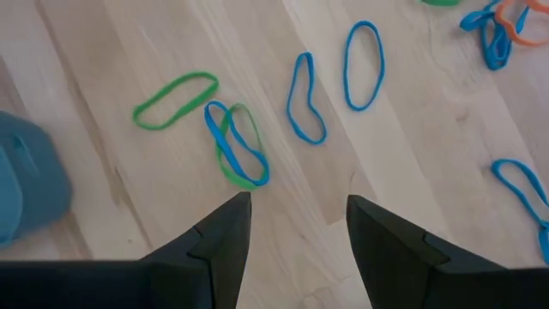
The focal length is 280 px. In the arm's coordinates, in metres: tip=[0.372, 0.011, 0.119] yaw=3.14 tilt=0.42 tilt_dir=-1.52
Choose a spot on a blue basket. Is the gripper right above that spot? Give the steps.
Blue basket: pixel (35, 184)
Spot straight below the gripper: (291, 186)
Error right in the picture ≈ -0.174 m
Error up in the picture ≈ 0.003 m
Picture right, in the arm's axes = (cos(yaw), sin(yaw)) = (cos(3.14), sin(3.14)) = (-1.000, 0.002)
Picture up, in the arm's axes = (-sin(yaw), cos(yaw)) = (-0.002, -1.000)
Move = error right × picture right + error up × picture up = -0.174 × (-1.000, 0.002) + 0.003 × (-0.002, -1.000) = (0.174, -0.003) m
New position = tip + move = (0.372, 0.011) + (0.174, -0.003) = (0.546, 0.008) m
Length of the move = √(0.174² + (-0.003)²) = 0.174 m
Lined up (within 0.02 m)? 0.174 ≥ 0.02, so no
